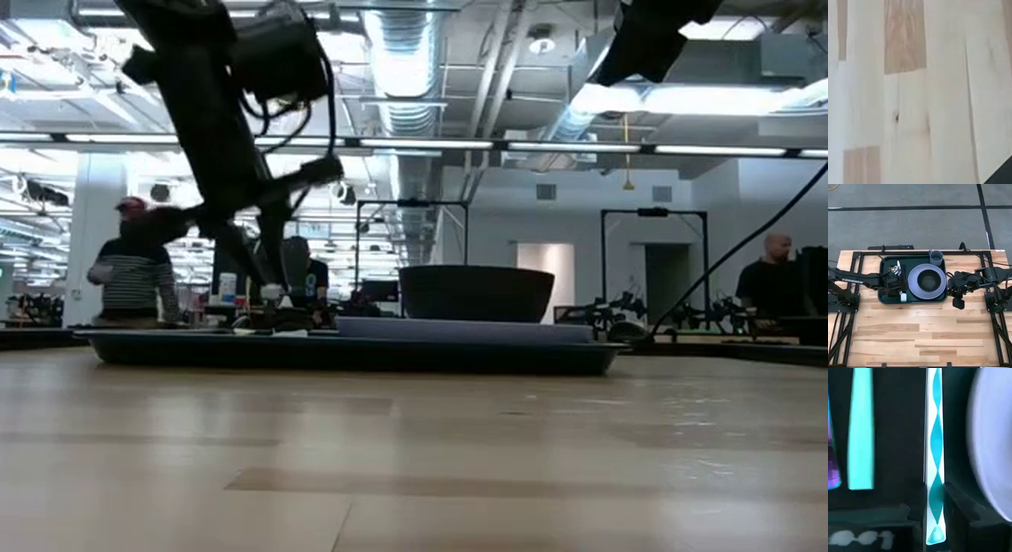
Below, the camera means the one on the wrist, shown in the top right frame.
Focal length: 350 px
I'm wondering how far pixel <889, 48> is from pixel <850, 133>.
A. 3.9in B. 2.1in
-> A. 3.9in
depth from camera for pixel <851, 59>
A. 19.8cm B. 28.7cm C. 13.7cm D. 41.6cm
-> D. 41.6cm
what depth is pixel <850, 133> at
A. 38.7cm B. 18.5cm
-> A. 38.7cm
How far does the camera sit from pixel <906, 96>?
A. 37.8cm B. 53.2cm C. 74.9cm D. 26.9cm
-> A. 37.8cm
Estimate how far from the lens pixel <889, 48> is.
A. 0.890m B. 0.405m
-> B. 0.405m
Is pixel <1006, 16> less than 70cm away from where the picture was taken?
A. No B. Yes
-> B. Yes
